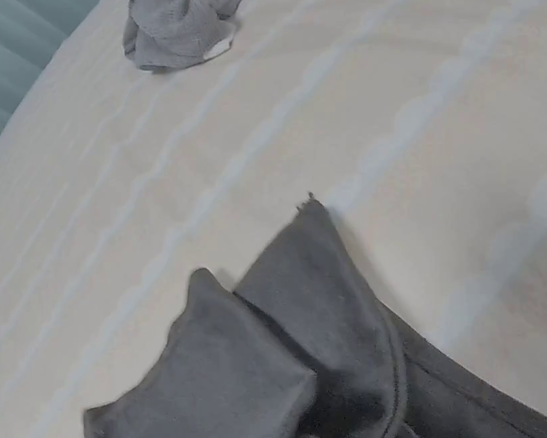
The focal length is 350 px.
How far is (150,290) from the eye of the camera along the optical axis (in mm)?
213

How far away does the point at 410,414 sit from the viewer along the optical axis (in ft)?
0.347

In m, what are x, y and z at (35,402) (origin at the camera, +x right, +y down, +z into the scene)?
(-0.223, 0.156, 0.248)

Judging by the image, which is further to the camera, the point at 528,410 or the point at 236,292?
the point at 236,292

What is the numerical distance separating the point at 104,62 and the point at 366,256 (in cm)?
54.4

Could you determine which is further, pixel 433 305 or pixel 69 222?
pixel 69 222

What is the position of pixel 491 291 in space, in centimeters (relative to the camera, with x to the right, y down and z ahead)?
(8.3, 2.4, 11.6)

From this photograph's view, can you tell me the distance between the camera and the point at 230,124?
24.3 cm

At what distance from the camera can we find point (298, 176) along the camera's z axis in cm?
19.0

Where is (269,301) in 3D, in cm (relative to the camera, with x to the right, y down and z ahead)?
(-0.2, 3.6, 15.2)

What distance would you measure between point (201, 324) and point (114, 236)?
0.472 ft

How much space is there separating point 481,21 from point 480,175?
0.106 metres

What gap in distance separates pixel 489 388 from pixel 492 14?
0.653ft

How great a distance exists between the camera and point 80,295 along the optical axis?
0.263 m

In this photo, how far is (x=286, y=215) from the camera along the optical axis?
0.182 m

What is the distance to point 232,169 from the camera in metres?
0.220

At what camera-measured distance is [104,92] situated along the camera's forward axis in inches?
17.34

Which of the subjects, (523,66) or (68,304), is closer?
(523,66)

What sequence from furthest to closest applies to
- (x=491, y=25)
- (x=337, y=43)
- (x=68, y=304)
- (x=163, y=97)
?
(x=163, y=97)
(x=68, y=304)
(x=337, y=43)
(x=491, y=25)

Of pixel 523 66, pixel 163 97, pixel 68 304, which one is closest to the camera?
pixel 523 66

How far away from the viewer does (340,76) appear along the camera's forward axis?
20.9 cm

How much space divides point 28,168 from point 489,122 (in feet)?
2.135

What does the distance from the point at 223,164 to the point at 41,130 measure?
0.559 m
